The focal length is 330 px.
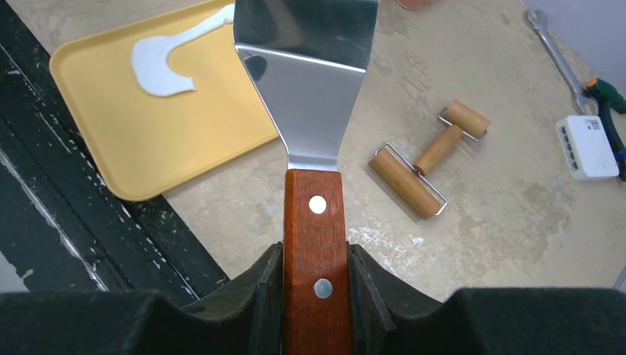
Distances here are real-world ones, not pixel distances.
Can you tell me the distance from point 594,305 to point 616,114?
740 mm

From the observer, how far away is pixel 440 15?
1.809 feet

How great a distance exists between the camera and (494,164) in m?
0.483

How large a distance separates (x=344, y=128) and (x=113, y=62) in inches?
15.53

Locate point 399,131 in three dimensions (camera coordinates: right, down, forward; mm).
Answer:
(124, -66, 468)

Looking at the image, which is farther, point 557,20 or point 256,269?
point 557,20

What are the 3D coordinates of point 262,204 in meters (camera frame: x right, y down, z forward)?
(-0.060, 0.033, 0.402)

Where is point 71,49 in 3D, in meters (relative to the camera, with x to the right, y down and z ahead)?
(-0.296, -0.157, 0.408)

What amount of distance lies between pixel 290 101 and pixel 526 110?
52.8 centimetres

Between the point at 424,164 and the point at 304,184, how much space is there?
13.30 inches

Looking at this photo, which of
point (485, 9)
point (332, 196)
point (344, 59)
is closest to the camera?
point (332, 196)

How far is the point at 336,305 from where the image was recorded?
110 mm

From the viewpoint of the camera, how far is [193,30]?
0.451 m

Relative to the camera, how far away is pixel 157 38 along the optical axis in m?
0.437

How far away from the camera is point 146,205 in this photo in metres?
0.378

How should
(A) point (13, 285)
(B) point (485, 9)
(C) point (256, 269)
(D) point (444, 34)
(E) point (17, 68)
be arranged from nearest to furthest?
(C) point (256, 269) → (A) point (13, 285) → (E) point (17, 68) → (D) point (444, 34) → (B) point (485, 9)

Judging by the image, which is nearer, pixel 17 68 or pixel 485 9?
pixel 17 68

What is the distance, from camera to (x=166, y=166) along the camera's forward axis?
39.1cm

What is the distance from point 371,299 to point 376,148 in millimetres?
391

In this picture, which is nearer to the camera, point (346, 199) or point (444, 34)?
point (346, 199)

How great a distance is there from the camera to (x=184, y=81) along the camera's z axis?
425mm

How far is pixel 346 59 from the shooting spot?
168mm

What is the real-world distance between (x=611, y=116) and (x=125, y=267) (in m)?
0.774
